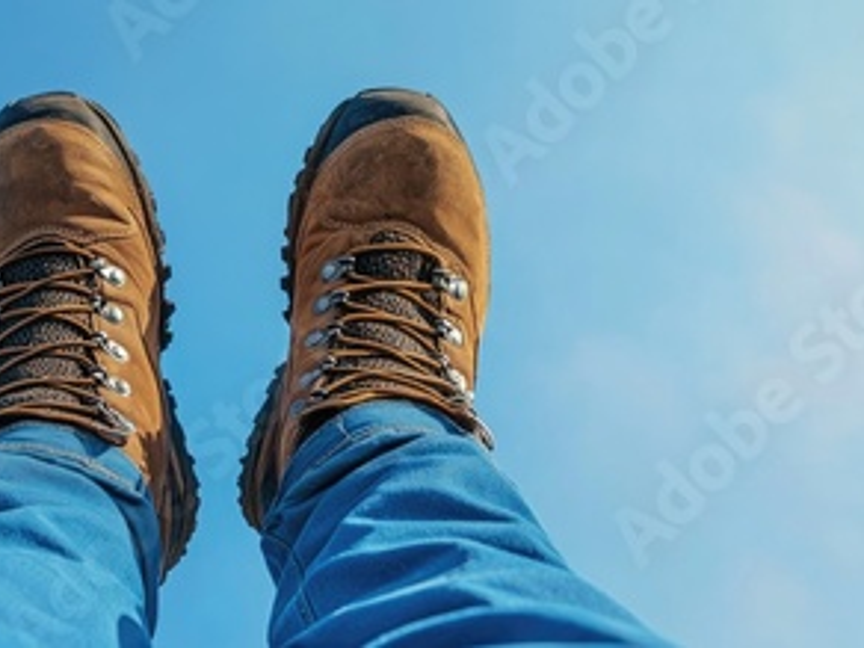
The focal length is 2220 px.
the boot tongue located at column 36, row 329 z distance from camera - 126 centimeters
